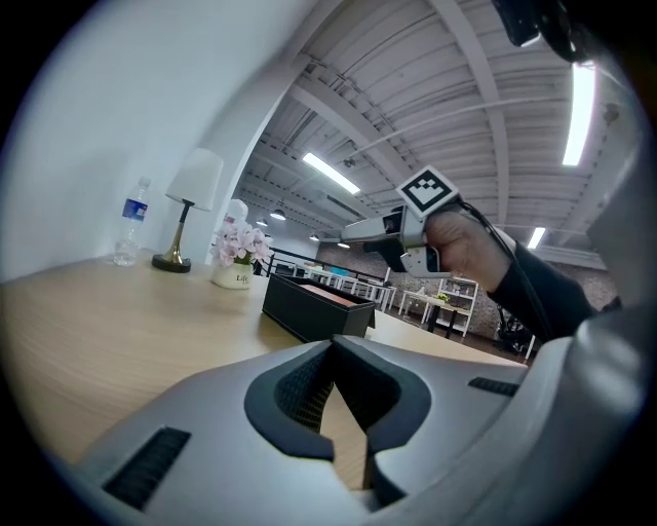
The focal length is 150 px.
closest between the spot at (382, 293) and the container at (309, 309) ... the container at (309, 309)
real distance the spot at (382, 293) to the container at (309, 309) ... 3.9 metres
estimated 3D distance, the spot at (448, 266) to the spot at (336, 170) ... 2.5 metres
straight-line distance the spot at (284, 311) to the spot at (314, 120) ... 2.7 metres
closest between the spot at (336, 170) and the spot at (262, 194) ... the spot at (336, 170)
